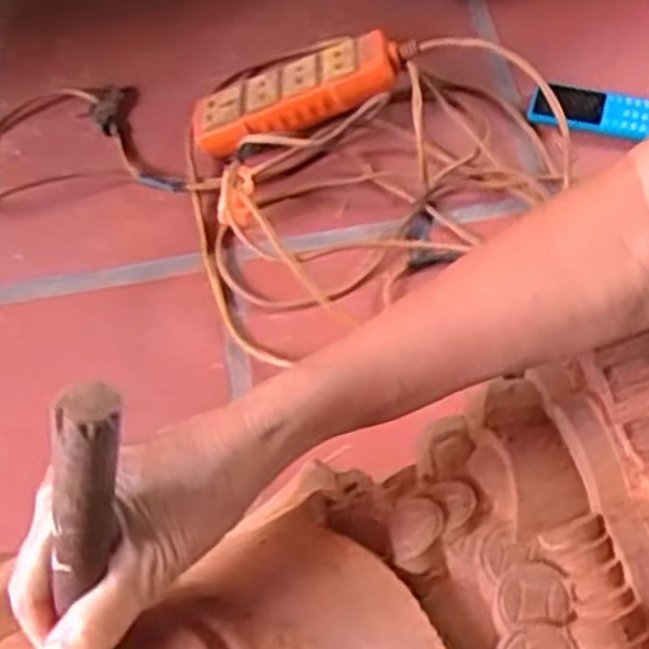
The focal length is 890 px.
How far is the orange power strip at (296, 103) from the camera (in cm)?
81.4
